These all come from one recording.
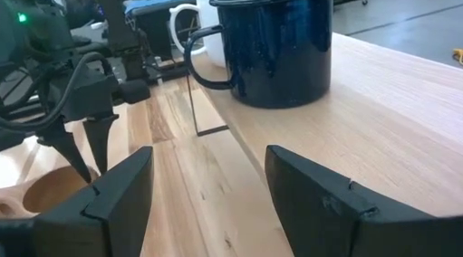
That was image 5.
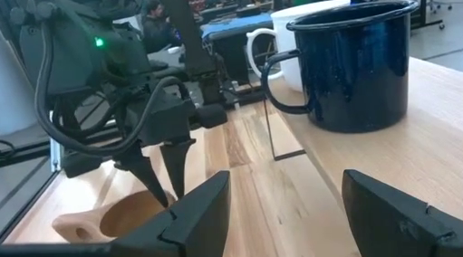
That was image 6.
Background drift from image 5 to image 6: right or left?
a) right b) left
a)
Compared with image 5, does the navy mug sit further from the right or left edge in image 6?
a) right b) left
b)
